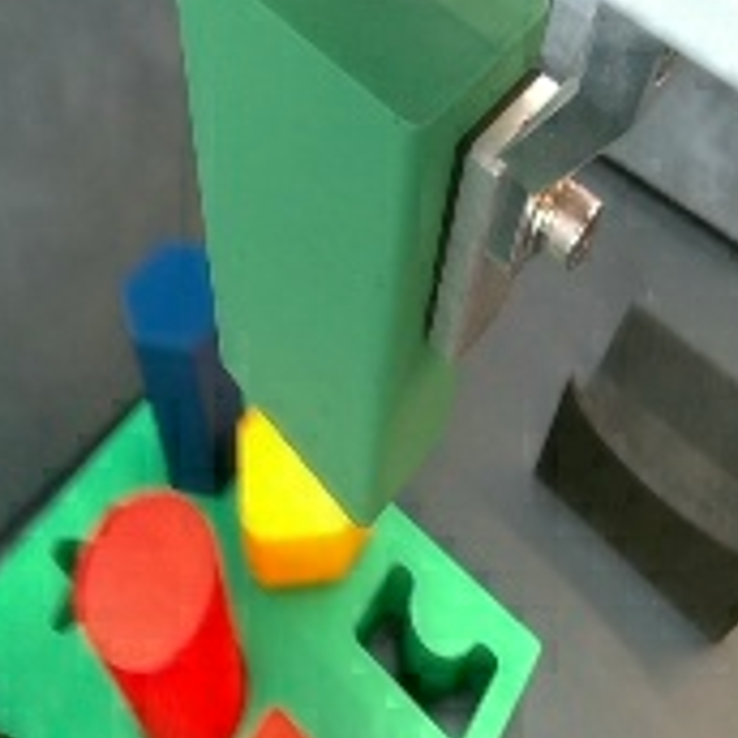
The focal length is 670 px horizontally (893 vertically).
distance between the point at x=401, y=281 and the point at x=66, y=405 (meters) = 0.346
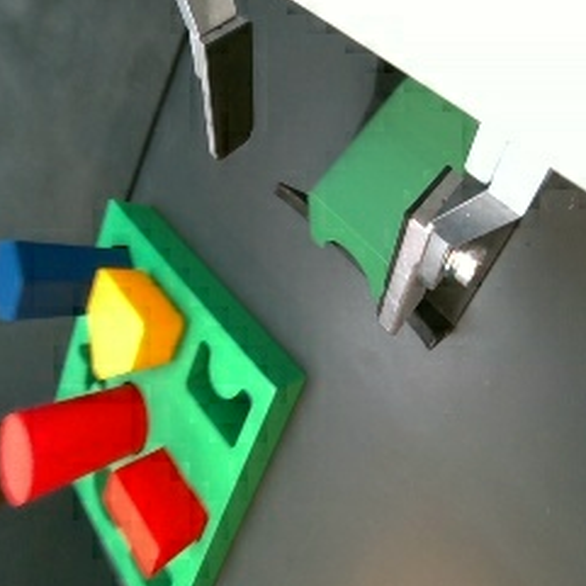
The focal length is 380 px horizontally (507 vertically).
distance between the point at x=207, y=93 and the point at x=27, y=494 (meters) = 0.255
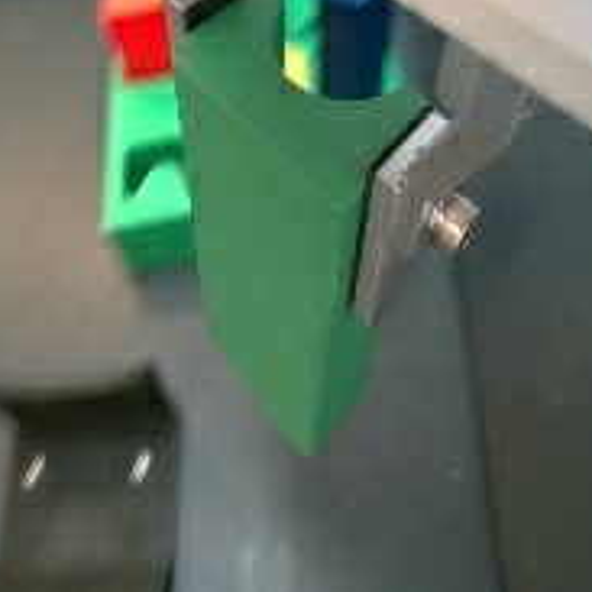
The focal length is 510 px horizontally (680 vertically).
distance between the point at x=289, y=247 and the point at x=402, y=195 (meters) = 0.035
